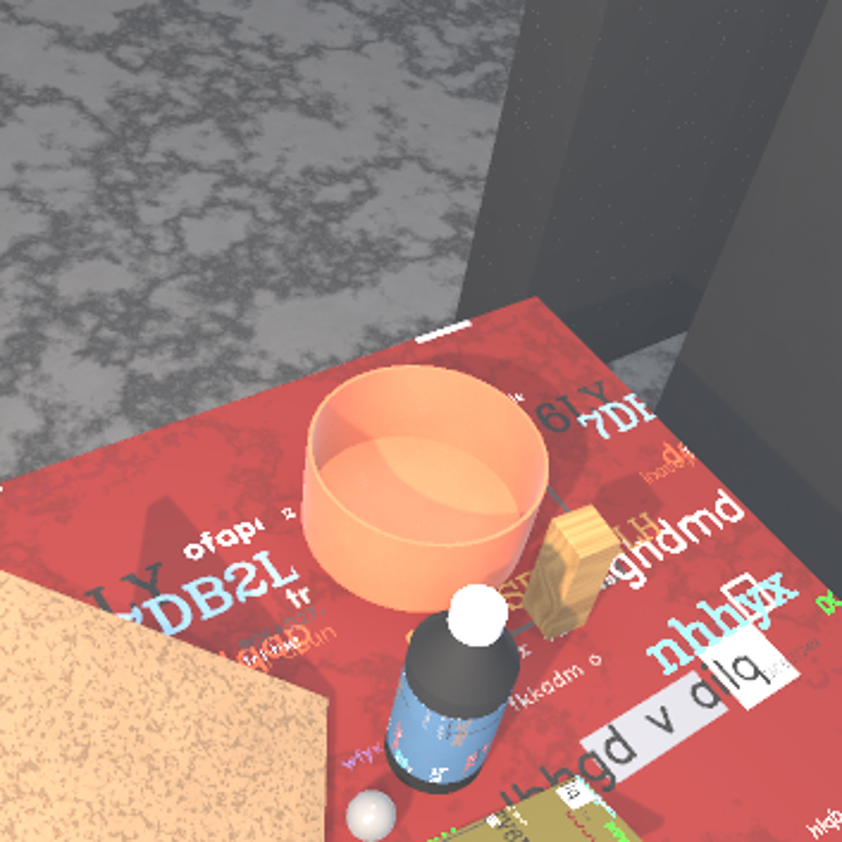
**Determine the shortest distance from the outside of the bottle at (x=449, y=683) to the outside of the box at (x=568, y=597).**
About 3.2 inches

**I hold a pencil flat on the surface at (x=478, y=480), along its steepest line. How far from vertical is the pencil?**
About 89°

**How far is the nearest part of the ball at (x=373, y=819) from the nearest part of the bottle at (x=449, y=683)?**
About 0.8 inches

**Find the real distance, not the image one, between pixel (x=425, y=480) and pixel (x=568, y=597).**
About 6.3 inches

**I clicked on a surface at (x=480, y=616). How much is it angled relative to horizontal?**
About 1°

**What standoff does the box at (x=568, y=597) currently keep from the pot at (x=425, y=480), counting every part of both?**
About 0.7 inches

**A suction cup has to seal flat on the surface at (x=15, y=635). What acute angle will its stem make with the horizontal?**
About 57°

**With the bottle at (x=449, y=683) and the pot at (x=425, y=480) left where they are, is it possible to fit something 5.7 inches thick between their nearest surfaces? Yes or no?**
No

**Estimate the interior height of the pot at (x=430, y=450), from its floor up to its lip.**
About 2.8 inches

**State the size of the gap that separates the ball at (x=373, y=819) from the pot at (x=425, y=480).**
About 5.5 inches

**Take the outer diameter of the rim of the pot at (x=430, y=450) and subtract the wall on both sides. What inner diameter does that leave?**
About 6.2 inches

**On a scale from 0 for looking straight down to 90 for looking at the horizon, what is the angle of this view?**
About 45°

